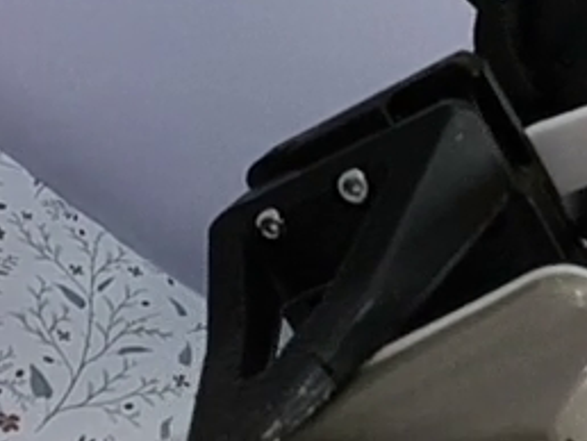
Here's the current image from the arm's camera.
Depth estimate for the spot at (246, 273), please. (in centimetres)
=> Its depth is about 15.2 cm.
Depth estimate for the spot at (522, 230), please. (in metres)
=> Approximately 0.150 m.
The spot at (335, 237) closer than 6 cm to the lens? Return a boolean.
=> False
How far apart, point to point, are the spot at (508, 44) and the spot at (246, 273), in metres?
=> Roughly 0.116 m.
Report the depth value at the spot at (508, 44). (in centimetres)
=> Close to 21.7 cm.
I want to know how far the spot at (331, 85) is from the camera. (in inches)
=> The spot at (331, 85) sits about 27.7 in away.
